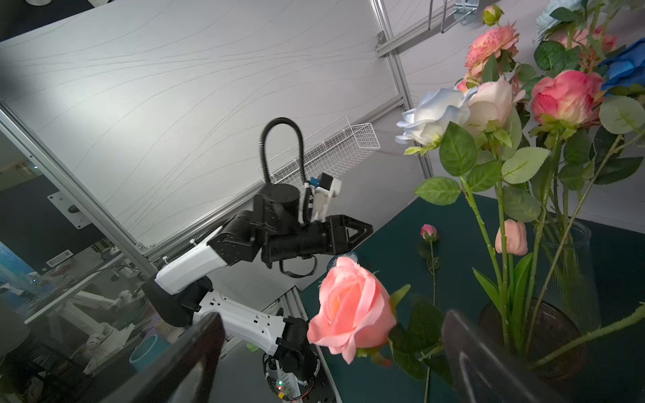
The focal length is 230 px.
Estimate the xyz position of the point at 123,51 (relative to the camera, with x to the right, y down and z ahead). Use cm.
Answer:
(-55.9, -36.8, 61.1)

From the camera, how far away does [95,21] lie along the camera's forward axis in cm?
58.2

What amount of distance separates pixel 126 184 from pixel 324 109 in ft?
2.176

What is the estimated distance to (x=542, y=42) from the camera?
349 millimetres

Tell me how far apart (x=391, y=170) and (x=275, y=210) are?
2.301ft

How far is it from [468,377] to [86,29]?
3.122 ft

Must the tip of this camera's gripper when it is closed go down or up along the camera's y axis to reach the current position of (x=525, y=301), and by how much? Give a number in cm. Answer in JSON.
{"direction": "down", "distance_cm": 8.2}

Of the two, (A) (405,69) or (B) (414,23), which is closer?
(B) (414,23)

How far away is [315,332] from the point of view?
15.7 cm

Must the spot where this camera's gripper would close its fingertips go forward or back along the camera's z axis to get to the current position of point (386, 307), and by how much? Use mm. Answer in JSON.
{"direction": "forward", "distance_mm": 49}

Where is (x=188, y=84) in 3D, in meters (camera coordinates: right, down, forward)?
(-0.424, -0.316, 0.680)

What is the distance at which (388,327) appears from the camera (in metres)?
0.148

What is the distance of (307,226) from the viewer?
0.394 meters

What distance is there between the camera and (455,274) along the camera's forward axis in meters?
0.627

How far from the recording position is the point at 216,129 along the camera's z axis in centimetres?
72.5

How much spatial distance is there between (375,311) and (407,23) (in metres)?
0.919

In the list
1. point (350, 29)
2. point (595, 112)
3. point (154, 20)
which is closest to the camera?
point (595, 112)

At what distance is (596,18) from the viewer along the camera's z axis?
292 mm

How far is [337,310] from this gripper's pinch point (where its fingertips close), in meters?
0.060

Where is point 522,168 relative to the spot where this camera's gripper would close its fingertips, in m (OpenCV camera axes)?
(0.212, -0.080, 0.153)

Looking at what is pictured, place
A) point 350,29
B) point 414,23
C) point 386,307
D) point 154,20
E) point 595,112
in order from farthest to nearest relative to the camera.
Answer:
point 350,29 → point 414,23 → point 154,20 → point 595,112 → point 386,307

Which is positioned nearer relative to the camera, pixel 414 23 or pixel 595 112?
pixel 595 112

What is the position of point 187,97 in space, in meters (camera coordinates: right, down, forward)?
(-0.429, -0.281, 0.683)

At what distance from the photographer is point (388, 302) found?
5.86 inches

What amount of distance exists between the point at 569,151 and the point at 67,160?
1.047 meters

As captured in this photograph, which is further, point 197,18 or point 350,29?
point 350,29

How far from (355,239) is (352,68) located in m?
0.697
